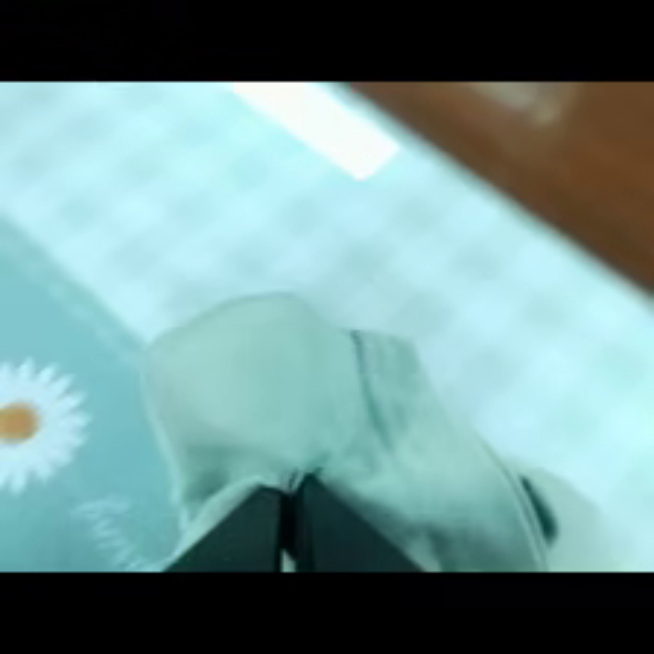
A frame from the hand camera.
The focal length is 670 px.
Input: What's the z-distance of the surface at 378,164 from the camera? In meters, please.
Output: 0.672 m
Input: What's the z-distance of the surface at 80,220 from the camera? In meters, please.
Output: 0.659 m
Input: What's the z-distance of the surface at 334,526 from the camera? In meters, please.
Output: 0.153 m
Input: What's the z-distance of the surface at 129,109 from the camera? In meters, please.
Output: 0.711 m
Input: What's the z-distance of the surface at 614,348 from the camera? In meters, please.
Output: 0.592 m
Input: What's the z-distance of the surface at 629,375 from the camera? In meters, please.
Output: 0.582 m
